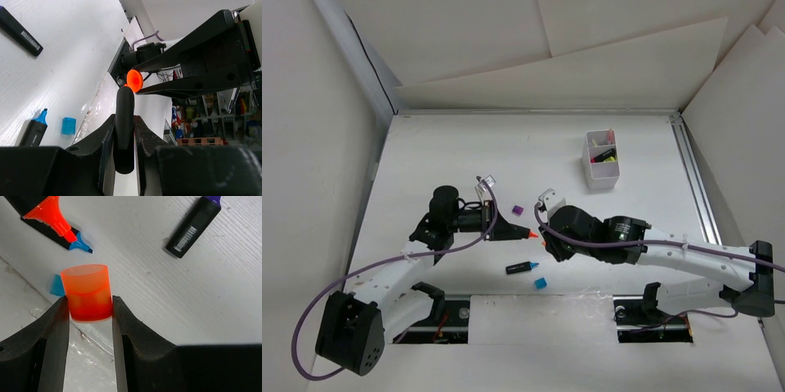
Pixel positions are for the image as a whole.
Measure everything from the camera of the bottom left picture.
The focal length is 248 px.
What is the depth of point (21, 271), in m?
0.32
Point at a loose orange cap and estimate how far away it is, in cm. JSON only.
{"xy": [86, 292], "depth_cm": 13.4}
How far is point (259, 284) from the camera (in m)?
0.30
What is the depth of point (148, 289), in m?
0.31
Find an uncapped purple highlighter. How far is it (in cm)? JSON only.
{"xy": [196, 224], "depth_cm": 28.6}
